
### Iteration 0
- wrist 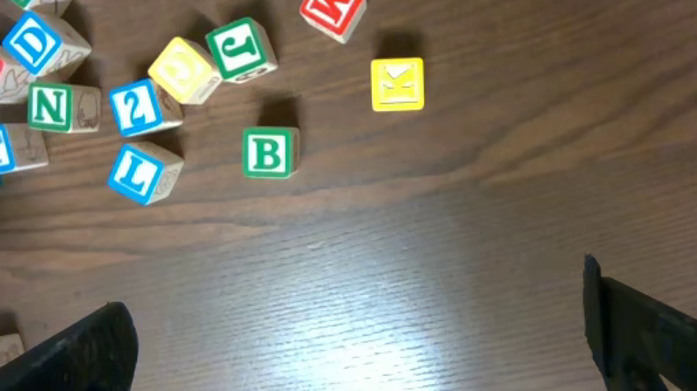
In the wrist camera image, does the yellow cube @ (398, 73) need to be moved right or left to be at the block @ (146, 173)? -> left

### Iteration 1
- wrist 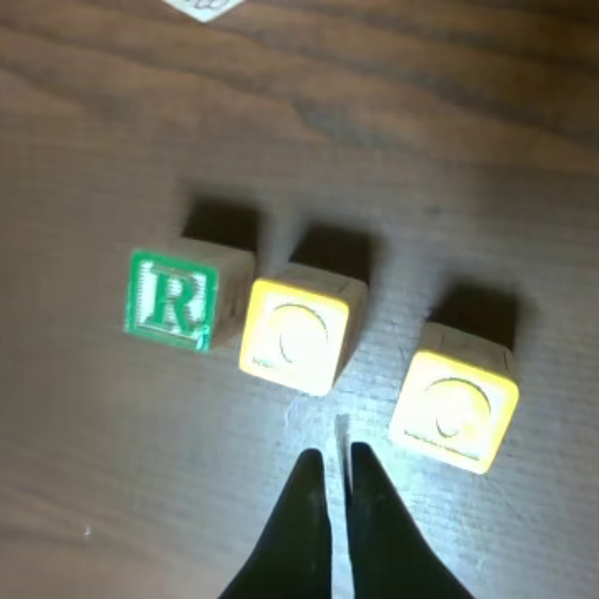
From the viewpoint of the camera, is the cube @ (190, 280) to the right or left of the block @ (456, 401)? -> left
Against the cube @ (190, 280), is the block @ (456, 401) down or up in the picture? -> down
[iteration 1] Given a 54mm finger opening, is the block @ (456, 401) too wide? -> nope
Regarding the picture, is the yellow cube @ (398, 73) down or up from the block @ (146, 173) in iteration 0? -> up
